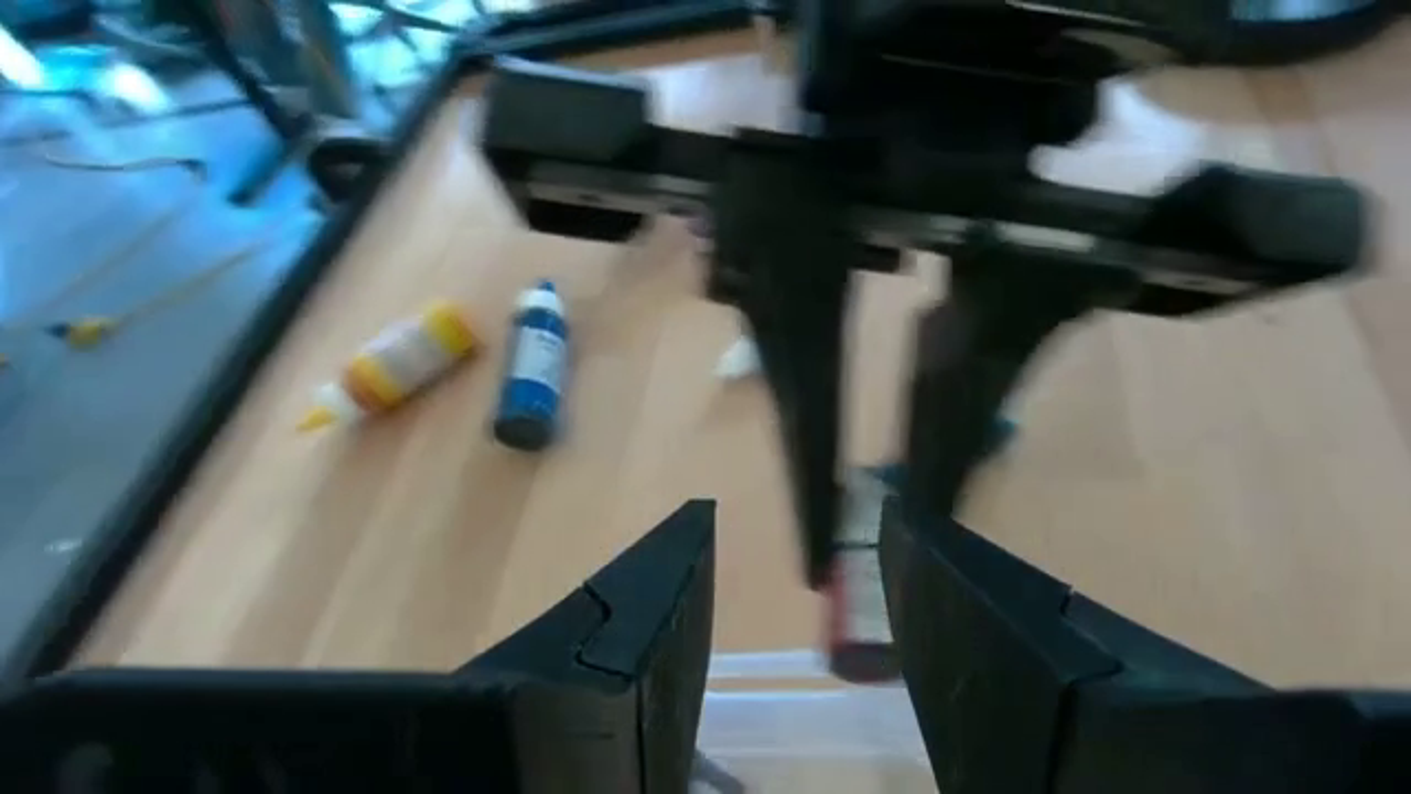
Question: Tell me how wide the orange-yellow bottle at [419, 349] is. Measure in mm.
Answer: 39 millimeters.

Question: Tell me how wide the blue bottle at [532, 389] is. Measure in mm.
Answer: 32 millimeters.

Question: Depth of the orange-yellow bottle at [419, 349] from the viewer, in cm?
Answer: 43 centimeters.

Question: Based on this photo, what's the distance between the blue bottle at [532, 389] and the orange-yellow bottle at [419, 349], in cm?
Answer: 10 centimeters.

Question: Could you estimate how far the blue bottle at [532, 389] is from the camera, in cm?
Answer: 38 centimeters.

